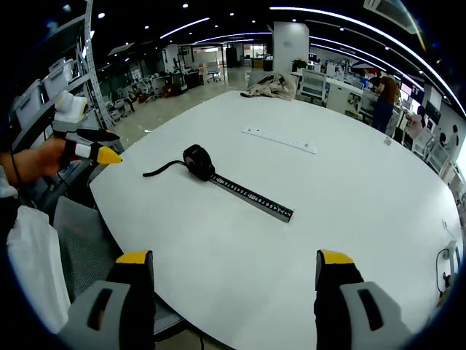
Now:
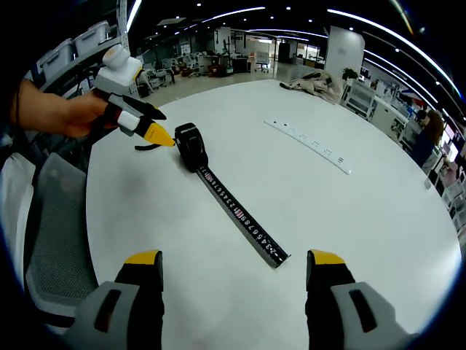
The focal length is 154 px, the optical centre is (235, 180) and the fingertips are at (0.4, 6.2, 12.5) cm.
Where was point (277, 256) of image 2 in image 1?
[286, 213]
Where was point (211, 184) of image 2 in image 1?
[225, 185]
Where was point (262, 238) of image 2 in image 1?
[273, 206]
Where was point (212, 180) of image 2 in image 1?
[224, 182]
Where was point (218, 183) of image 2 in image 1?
[229, 182]
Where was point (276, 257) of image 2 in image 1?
[285, 214]
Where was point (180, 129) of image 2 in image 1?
[190, 151]
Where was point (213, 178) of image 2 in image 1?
[224, 180]
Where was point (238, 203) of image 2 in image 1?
[249, 190]
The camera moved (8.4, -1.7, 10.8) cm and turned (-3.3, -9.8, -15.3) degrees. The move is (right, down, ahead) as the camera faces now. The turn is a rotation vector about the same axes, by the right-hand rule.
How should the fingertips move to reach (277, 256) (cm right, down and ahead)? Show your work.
Same point in image 1: (286, 213)
Lens distortion: too large to triangulate
Depth by eye ≈ 19.1 cm
Right of the camera ≈ 5.7 cm
Down from the camera ≈ 10.6 cm
Offset = (right, down, depth) - fingertips = (5.7, 10.6, 19.1) - (0.4, 6.2, 12.5) = (5.3, 4.4, 6.6) cm
Between the fingers? no
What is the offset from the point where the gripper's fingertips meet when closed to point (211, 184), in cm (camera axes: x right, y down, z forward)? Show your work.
Same point in image 1: (225, 185)
Lens distortion: small
Corrected for the turn = (225, 185) rotated by (3.3, 9.8, 15.3) degrees = (251, 177)
Disparity in x = 251 - 211 = 40 px
Pixels from centre = 251 - 235 = 16 px
Depth = (focal length · move right - pixels from centre · move ahead) / disparity = (154 · 8.4 - 16 · 10.8) / 40 = (1293.6 - 172.8) / 40 = 1120.8 / 40 = 28.0 cm
Right of the camera ≈ -4.5 cm
Down from the camera ≈ 0.8 cm
Offset = (right, down, depth) - fingertips = (-4.5, 0.8, 28.0) - (0.4, 6.2, 12.5) = (-4.9, -5.4, 15.5) cm
Between the fingers? no
